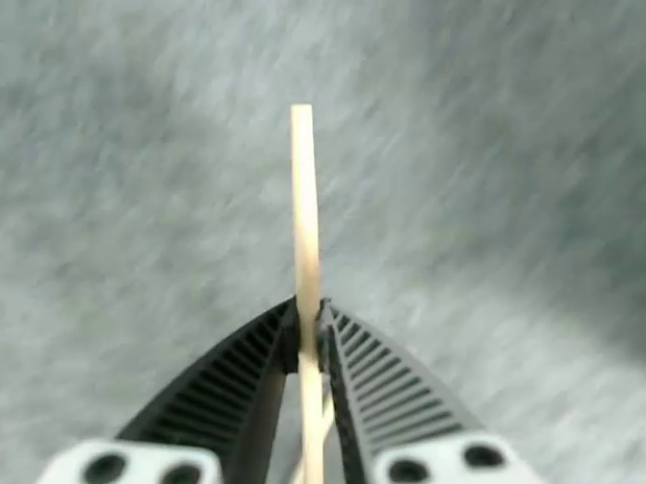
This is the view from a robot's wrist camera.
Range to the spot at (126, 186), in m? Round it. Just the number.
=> 0.20
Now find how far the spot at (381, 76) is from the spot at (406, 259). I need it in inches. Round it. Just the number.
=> 3
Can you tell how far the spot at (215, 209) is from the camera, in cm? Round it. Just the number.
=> 19
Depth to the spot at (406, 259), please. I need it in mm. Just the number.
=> 193
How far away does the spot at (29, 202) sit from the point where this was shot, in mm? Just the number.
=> 201
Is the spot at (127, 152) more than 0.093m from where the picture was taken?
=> yep
